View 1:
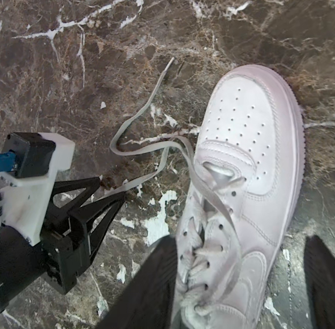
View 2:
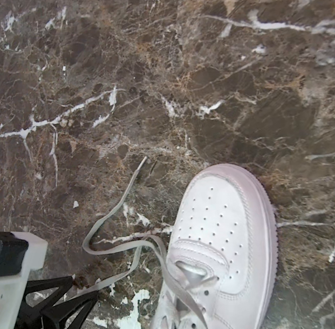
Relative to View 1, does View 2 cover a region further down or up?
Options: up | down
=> up
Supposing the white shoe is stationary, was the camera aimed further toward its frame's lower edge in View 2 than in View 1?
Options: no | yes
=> no
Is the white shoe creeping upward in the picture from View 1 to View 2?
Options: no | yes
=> no
